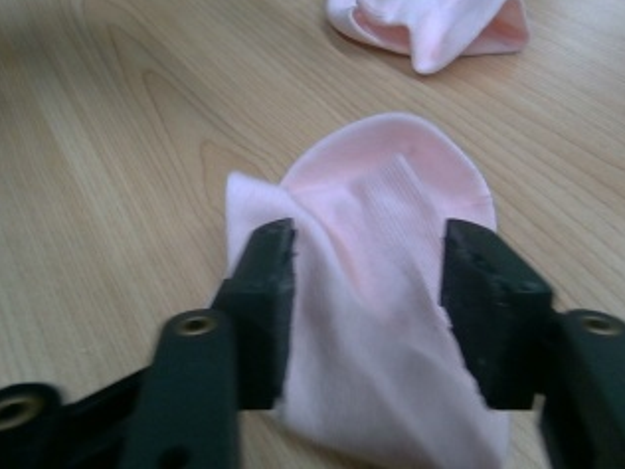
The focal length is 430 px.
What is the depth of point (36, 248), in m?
0.136
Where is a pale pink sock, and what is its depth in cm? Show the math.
Pixel: (436, 28)
Endpoints: (345, 34), (527, 34)
Size in the image = 527 - 345 = 182 px
Real size ≈ 8.8 cm
Depth = focal length · real size / size in the image = 430 · 8.8 / 182 = 20.8 cm
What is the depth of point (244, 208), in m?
0.121
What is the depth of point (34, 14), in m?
0.223
